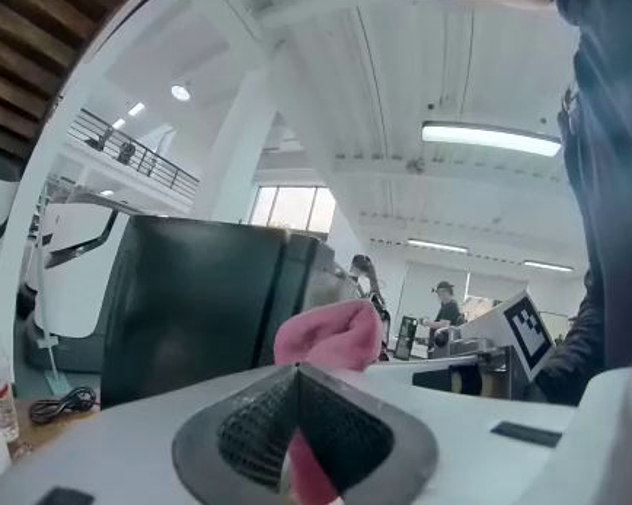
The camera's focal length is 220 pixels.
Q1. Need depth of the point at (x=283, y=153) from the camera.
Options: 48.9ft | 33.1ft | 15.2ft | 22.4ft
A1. 22.4ft

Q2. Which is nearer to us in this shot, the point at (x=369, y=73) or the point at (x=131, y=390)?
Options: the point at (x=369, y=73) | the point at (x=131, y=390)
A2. the point at (x=131, y=390)

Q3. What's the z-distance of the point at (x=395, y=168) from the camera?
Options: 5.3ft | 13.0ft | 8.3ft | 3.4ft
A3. 8.3ft

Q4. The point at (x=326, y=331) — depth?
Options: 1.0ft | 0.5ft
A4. 0.5ft

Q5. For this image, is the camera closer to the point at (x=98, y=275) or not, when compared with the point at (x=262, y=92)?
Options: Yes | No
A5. Yes

